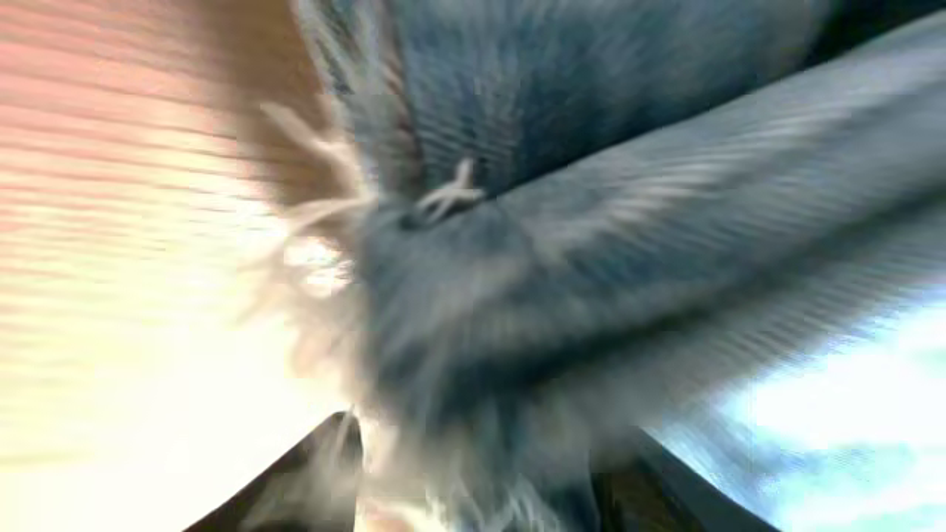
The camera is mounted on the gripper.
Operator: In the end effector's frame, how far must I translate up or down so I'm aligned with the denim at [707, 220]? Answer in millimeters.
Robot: Up by 32 mm
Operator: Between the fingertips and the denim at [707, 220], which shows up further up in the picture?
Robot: The denim at [707, 220]
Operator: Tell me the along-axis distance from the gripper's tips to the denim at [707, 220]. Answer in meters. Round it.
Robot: 0.03 m
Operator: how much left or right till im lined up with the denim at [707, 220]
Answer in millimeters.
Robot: Right by 55 mm
